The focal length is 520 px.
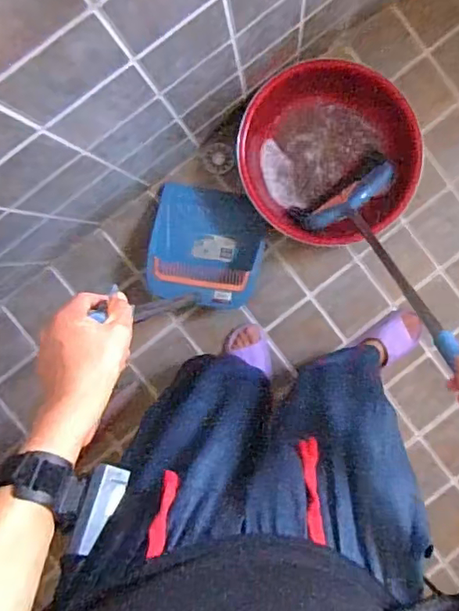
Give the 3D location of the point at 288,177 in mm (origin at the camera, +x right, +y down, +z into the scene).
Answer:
(138, -295, 1163)

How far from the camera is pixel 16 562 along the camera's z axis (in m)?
0.39

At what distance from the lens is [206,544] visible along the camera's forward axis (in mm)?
414

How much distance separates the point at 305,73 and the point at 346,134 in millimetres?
160

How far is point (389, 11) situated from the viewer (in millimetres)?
1120

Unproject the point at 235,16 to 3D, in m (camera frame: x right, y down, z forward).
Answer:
(0.011, -0.417, 0.726)

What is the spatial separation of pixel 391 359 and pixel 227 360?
40.6 cm

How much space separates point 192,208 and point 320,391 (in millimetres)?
557

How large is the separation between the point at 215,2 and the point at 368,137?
572mm

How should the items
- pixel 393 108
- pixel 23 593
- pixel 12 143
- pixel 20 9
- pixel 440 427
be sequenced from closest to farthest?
pixel 23 593, pixel 20 9, pixel 12 143, pixel 393 108, pixel 440 427

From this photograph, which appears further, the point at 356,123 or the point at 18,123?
the point at 356,123

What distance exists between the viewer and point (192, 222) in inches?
46.82

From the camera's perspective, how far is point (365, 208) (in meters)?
1.15

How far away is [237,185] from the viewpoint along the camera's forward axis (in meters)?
1.18

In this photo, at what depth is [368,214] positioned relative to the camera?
45.07 inches

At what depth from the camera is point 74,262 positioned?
4.006 feet

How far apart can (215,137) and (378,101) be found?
0.37 m

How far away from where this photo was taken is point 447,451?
3.786 feet

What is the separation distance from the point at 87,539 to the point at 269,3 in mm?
722

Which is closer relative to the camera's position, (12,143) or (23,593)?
(23,593)

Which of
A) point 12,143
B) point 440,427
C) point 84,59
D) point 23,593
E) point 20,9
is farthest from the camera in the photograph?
point 440,427

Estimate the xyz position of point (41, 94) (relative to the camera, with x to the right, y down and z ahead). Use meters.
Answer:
(-0.207, -0.240, 0.607)

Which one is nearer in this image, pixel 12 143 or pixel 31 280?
pixel 12 143
